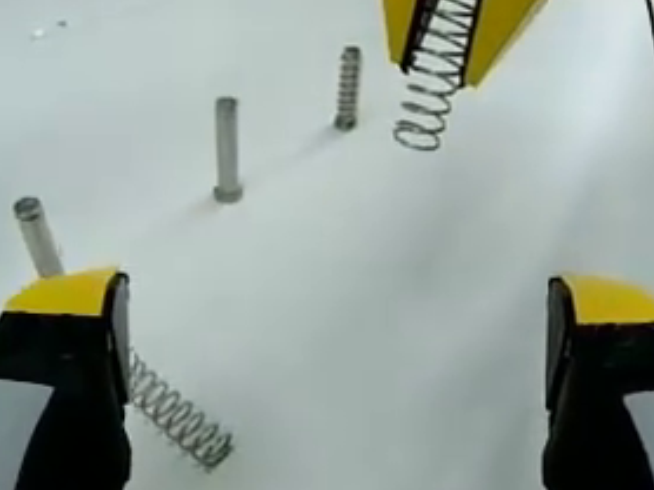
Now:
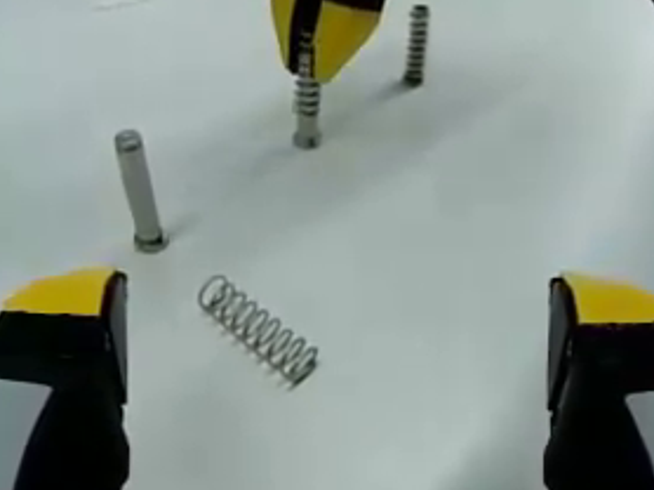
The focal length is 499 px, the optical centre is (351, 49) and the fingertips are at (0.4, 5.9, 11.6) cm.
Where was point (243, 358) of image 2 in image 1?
[156, 440]
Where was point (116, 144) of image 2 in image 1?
[16, 212]
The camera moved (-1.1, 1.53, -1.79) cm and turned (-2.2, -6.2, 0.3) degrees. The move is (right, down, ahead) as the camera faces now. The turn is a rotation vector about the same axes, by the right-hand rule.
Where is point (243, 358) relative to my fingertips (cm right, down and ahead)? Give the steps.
In image 1: (156, 440)
Lens distortion: too large to triangulate
Depth: about 15.5 cm
Right of the camera: about -3.9 cm
Down from the camera: about 11.3 cm
From the fingertips = (right, down, depth) - fingertips = (-3.9, 11.3, 15.5) - (0.4, 5.9, 11.6) = (-4.3, 5.4, 3.9) cm
Between the fingers? no
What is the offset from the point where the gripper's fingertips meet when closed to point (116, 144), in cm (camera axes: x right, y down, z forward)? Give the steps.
In image 1: (16, 212)
Lens distortion: too large to triangulate
Depth: about 18.0 cm
Right of the camera: about -9.3 cm
Down from the camera: about 3.8 cm
From the fingertips = (right, down, depth) - fingertips = (-9.3, 3.8, 18.0) - (0.4, 5.9, 11.6) = (-9.7, -2.1, 6.4) cm
Between the fingers? no
